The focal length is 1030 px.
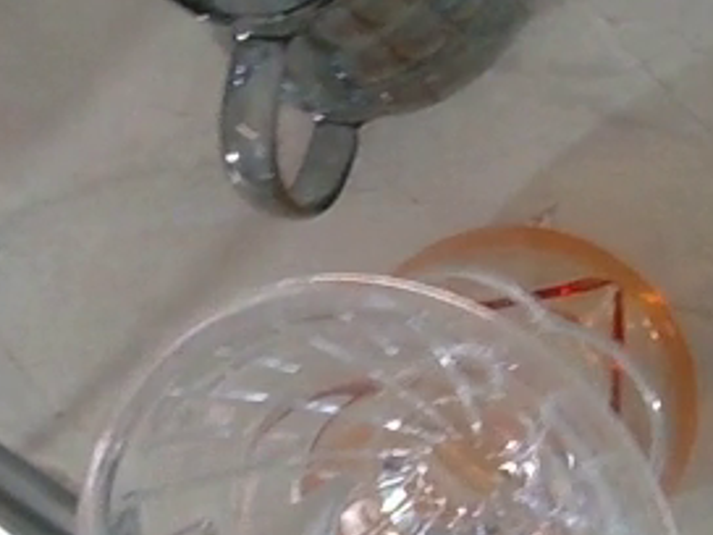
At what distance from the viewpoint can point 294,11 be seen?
0.238 metres

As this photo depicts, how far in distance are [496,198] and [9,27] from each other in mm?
188

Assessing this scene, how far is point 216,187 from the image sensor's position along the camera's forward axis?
0.350 metres

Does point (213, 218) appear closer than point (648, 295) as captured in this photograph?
No

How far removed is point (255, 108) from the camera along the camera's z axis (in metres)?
0.253

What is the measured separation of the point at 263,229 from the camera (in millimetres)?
346

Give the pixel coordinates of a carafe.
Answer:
[562, 316]

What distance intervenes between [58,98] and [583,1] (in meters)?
0.182

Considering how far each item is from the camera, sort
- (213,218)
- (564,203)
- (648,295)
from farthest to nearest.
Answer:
(213,218), (564,203), (648,295)

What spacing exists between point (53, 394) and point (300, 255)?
11.4 cm

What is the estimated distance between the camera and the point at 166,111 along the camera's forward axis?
0.355 m

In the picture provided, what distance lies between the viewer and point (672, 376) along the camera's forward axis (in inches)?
11.93

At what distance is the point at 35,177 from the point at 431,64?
0.531 ft

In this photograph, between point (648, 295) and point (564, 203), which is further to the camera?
point (564, 203)

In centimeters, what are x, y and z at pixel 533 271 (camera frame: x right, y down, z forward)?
(5.2, 0.2, 31.1)

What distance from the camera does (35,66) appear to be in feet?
1.215

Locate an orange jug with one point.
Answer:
[614,316]

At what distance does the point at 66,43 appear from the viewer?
36.5cm

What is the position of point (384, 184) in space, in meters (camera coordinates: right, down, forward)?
(0.008, -0.026, 0.332)

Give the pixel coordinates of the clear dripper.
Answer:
(391, 512)
